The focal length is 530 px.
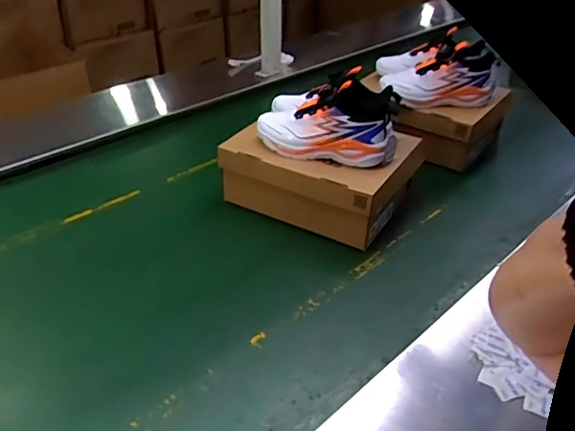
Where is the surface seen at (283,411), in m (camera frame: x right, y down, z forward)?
(-0.005, 0.237, 0.643)

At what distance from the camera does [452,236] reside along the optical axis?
3.082 ft

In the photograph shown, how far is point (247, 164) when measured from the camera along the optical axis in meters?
0.92

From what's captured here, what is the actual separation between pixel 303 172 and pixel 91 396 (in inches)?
17.76

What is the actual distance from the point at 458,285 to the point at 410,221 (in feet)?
0.66

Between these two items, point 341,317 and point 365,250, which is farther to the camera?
point 365,250

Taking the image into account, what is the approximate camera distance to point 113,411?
0.64 meters

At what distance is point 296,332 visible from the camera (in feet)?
2.44

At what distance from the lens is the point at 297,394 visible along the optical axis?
659 millimetres

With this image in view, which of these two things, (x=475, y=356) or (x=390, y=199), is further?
(x=390, y=199)

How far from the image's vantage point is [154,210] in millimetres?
990

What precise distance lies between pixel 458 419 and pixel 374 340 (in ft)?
0.52

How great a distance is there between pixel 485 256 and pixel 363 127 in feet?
0.97

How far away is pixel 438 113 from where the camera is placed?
3.537ft

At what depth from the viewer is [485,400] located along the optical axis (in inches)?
24.52

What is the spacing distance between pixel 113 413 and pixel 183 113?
777 mm

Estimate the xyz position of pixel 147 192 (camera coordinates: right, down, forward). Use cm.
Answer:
(-26.8, -4.3, 101.4)

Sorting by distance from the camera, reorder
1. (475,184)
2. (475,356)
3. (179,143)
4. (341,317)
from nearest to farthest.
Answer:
(475,356) < (341,317) < (475,184) < (179,143)

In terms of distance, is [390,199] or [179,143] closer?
[390,199]

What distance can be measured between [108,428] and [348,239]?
1.530 feet

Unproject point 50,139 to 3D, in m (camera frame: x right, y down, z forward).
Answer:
(-0.768, -0.247, 1.722)

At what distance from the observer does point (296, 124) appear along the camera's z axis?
35.16 inches

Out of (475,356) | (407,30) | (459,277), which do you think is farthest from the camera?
(407,30)
